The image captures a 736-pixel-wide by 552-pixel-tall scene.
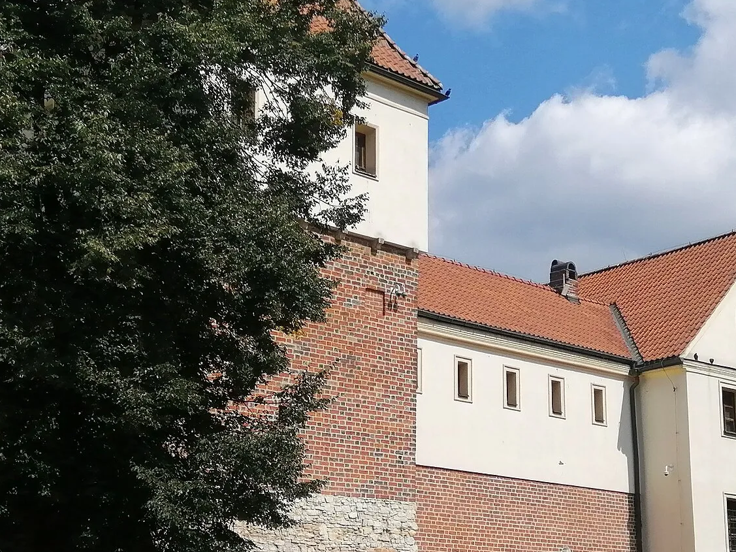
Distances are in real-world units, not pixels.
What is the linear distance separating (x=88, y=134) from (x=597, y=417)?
640 inches

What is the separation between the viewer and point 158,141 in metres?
14.8

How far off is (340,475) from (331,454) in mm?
371

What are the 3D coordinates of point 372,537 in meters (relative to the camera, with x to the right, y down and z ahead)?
(0.07, 4.21, 20.21)

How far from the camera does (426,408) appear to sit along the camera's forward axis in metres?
23.9

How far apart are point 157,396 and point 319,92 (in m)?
5.40

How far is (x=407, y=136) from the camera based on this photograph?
2256cm

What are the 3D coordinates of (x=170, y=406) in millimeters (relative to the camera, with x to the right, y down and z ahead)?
(-2231, 1484, 14418)

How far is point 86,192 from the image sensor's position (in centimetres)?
1416

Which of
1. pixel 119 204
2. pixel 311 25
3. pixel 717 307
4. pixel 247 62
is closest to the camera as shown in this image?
pixel 119 204

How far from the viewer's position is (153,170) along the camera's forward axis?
14.7 meters

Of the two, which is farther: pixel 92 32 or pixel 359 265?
pixel 359 265

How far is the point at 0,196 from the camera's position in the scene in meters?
14.3

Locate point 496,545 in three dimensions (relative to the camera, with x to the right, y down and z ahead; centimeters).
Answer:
(250, 525, 2434)

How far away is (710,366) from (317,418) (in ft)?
39.2

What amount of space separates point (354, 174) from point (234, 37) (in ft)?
19.3

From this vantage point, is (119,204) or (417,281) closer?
(119,204)

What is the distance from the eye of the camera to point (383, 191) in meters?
21.9

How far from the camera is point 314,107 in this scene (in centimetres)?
1708

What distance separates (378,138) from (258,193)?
642 centimetres

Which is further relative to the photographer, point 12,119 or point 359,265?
point 359,265

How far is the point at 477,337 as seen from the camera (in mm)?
25238

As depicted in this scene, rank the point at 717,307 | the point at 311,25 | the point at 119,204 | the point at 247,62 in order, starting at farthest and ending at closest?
the point at 717,307
the point at 311,25
the point at 247,62
the point at 119,204
